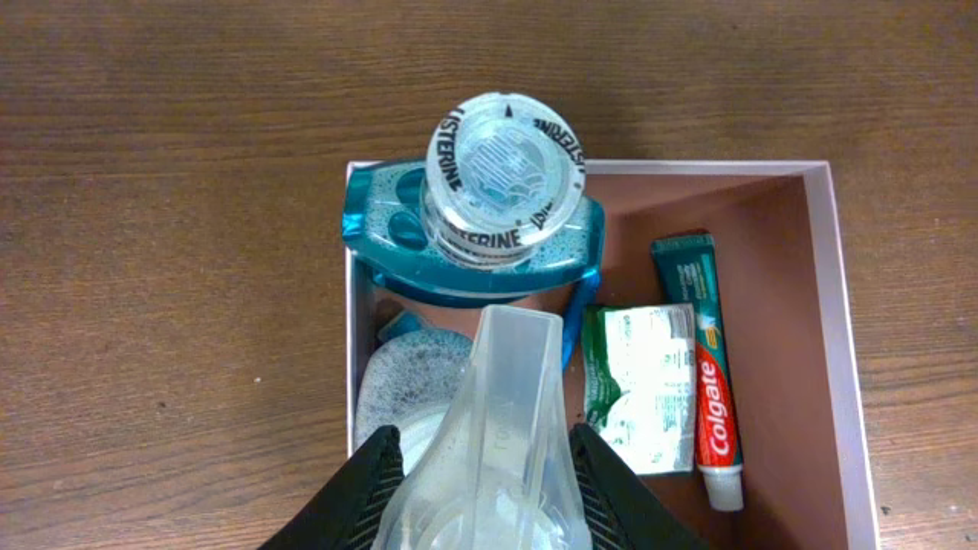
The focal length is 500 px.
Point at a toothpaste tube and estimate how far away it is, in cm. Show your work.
Location: (680, 252)
Edge pixels: (680, 235), (717, 509)
Size in pixels = sqrt((717 - 680)^2 + (509 - 235)^2) = 276 px
Real size ≈ 14.9 cm
Depth = focal length * real size / size in pixels = 500 * 14.9 / 276 = 27.0 cm
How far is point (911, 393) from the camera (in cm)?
29.7
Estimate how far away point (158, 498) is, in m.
0.238
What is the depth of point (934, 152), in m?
0.321
